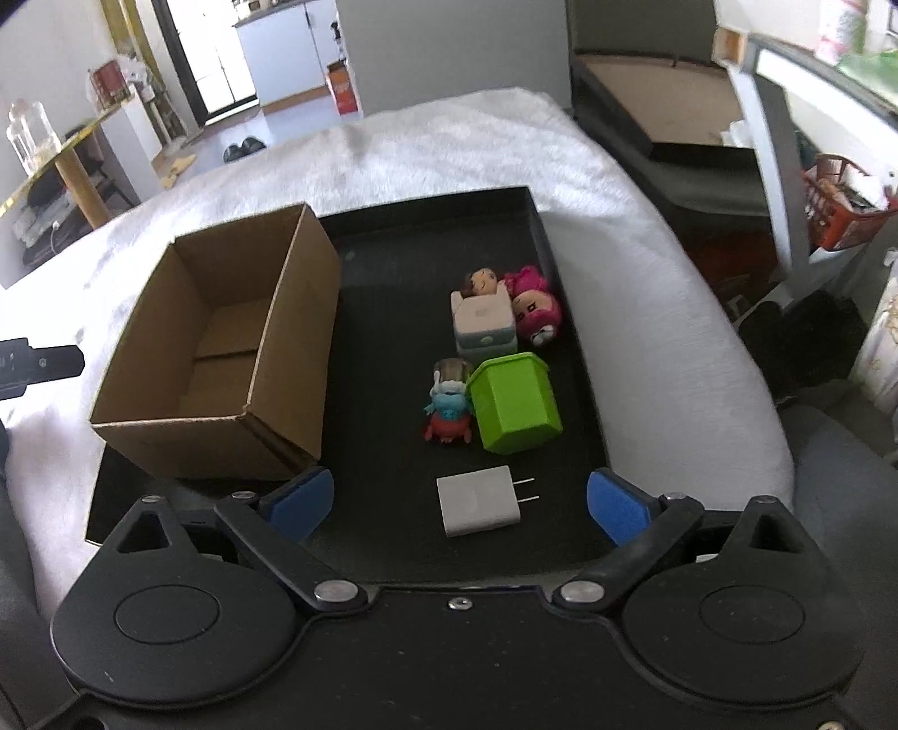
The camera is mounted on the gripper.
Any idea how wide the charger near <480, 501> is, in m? about 0.043 meters
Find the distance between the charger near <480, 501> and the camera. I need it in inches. about 8.9 inches
